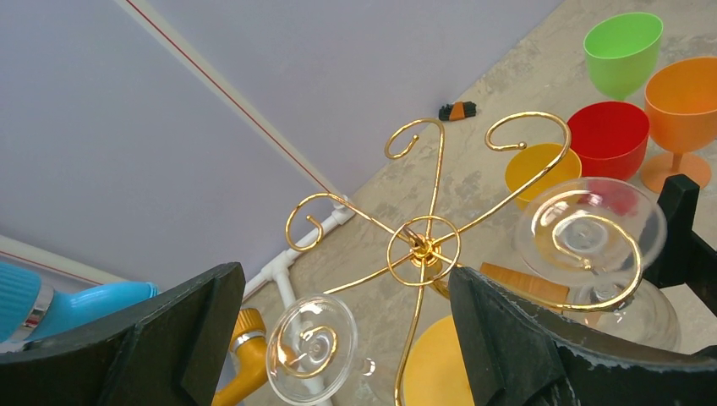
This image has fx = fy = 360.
Query: Estimate the true distance between point (430, 79) and point (591, 58). Report lengths in cm. Leave out the unit.
Result: 31
Query: Estimate the true distance between point (473, 168) and point (400, 71). Report lengths in cm. Leave out the unit.
Result: 23
Query: Estimate the true distance between point (653, 323) and point (206, 297). Report lengths in cm. Leave out the unit.
Result: 27
Query: Which has the lower depth value, point (653, 323) or point (591, 58)?
Result: point (653, 323)
Query: Tell me the distance from the viewpoint to point (206, 297). Report lengths in cm. Leave out the unit.
Result: 11
Query: How far does point (602, 143) lie from the point of view of this shot (cm)? Leave out the unit.
Result: 45
Query: What's the distance to point (473, 168) from the camera position (cm)? Leave out the unit.
Result: 67
